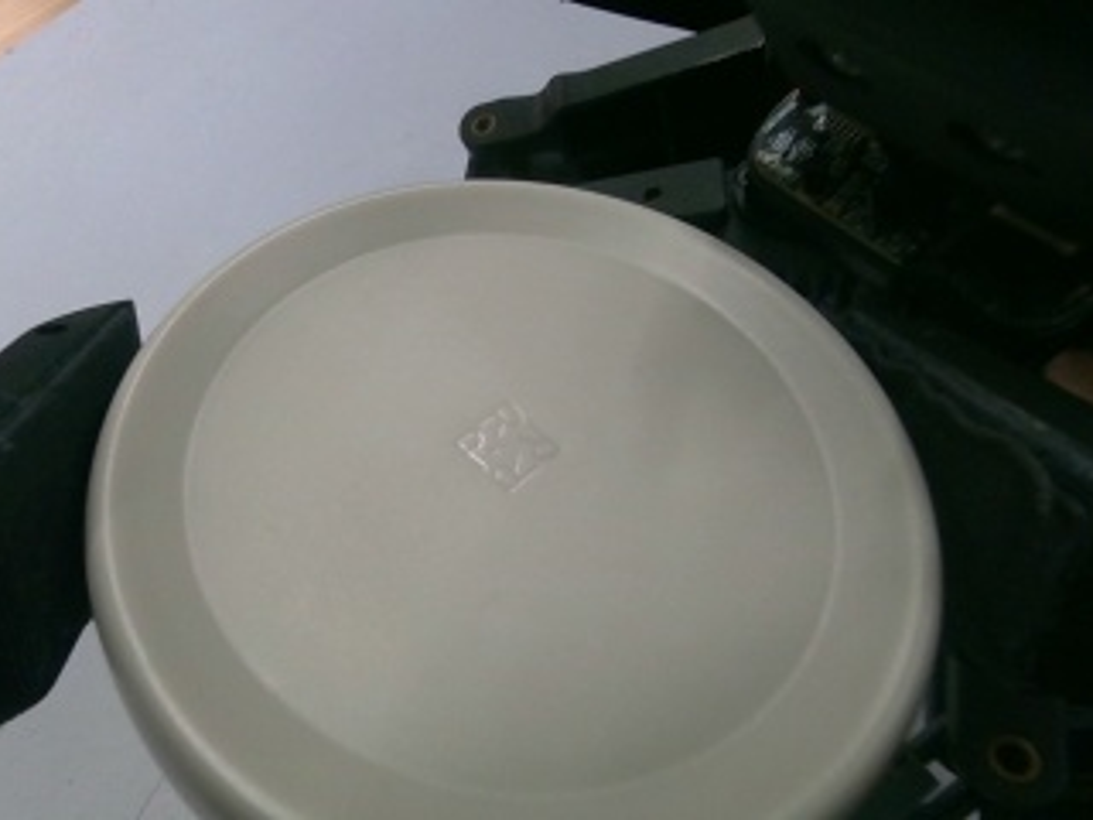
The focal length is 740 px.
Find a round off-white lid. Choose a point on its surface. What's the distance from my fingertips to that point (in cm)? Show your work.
Where the fingertips would meet: pixel (470, 378), depth ≈ 10.8 cm
Round off-white lid: pixel (507, 514), depth ≈ 7.1 cm
Forward = object depth − fingertip depth = 7.1 − 10.8 = -3.7 cm
Right of the fingertips ≈ 0.2 cm
Down from the fingertips ≈ 1.5 cm
Total distance = √(forward² + right² + down²) = √((-3.7)² + 0.2² + 1.5²) = 4.0 cm
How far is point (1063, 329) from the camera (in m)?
0.09
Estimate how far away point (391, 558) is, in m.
0.07
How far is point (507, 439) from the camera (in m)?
0.07
